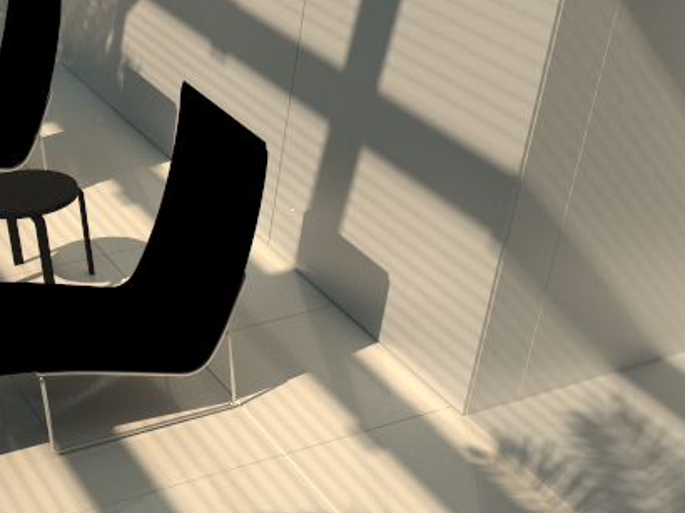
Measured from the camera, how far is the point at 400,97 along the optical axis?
22.2ft

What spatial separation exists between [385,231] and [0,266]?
7.25 ft

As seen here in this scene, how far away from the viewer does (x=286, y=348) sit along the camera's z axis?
22.6 ft

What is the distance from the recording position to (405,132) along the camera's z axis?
672 centimetres

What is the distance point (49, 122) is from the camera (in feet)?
32.1

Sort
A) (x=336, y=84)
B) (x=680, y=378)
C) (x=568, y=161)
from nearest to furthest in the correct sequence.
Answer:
(x=568, y=161) < (x=680, y=378) < (x=336, y=84)

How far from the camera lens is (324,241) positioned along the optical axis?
291 inches

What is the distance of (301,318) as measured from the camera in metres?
7.18

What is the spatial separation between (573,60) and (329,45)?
1760 millimetres

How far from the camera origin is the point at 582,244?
624 centimetres

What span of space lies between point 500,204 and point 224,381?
1.51 metres

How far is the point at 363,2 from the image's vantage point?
7046 millimetres

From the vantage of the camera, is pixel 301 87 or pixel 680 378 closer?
pixel 680 378

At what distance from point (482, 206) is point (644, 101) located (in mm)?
761

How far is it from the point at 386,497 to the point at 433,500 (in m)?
0.19

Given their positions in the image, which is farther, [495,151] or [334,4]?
[334,4]

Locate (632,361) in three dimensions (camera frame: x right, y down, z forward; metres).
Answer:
(1.31, 0.47, 6.64)

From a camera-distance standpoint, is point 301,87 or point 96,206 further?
point 96,206

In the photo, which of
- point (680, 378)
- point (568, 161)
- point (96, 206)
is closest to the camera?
point (568, 161)

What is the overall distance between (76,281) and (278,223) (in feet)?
3.60

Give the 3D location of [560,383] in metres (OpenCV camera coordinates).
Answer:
(0.97, 0.56, 6.48)

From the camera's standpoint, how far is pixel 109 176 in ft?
29.2

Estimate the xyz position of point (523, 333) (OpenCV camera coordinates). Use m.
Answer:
(0.77, 0.33, 6.28)
